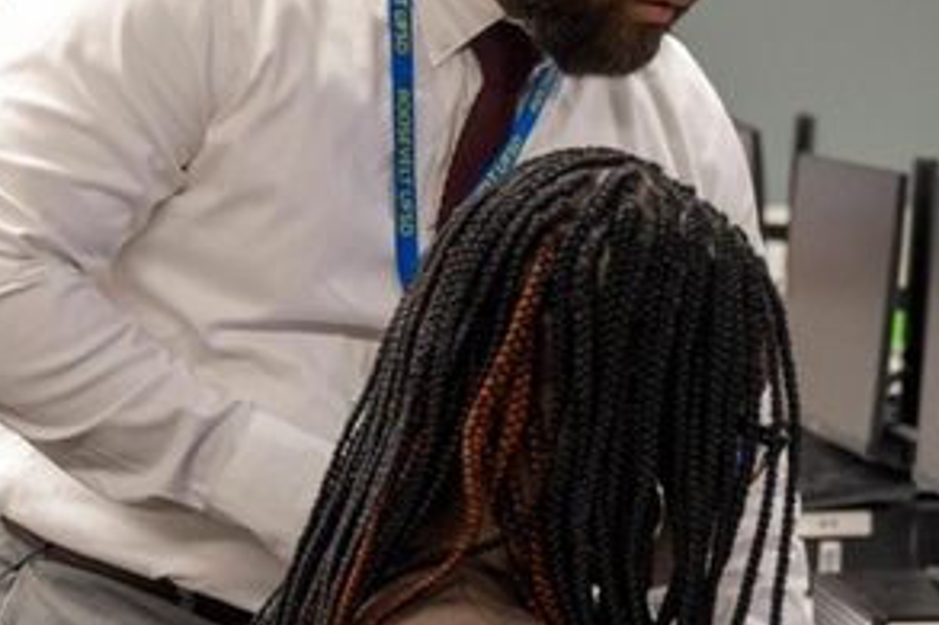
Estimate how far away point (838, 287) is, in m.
4.004
